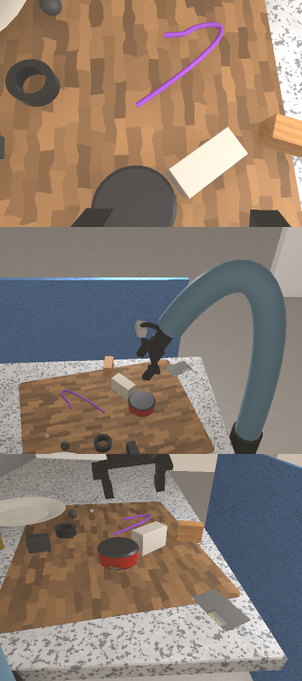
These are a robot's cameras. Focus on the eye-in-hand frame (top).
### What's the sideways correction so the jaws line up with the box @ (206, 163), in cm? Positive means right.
2.4

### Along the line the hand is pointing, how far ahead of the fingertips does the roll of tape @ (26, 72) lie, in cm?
16.1

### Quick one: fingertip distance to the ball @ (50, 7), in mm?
299

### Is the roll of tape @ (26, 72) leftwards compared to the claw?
yes

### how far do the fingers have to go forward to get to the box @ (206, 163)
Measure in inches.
4.3

